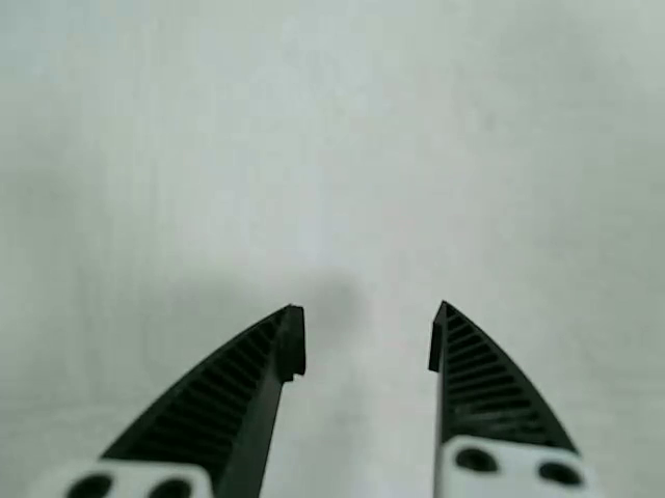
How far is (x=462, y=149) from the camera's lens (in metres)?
0.175

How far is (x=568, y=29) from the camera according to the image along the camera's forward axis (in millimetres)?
181

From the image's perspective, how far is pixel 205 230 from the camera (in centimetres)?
17.4

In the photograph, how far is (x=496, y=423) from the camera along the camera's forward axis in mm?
84

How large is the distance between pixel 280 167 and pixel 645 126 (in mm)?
136

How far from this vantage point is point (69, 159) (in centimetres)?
18.2

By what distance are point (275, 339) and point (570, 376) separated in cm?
11.2

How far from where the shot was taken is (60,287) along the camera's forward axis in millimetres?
175

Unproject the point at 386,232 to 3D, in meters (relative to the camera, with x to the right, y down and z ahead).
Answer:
(0.023, -0.004, 0.171)

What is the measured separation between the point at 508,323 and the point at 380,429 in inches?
2.28

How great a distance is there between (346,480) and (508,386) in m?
0.089

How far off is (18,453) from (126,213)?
0.093 meters

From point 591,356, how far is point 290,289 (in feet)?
0.353

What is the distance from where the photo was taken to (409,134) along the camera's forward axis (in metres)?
0.177

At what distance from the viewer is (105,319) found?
172 mm

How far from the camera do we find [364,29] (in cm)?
18.4

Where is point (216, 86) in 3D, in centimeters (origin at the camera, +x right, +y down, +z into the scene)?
(-4.1, -6.0, 18.3)

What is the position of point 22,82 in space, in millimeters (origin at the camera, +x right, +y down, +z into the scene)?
(-119, -64, 188)
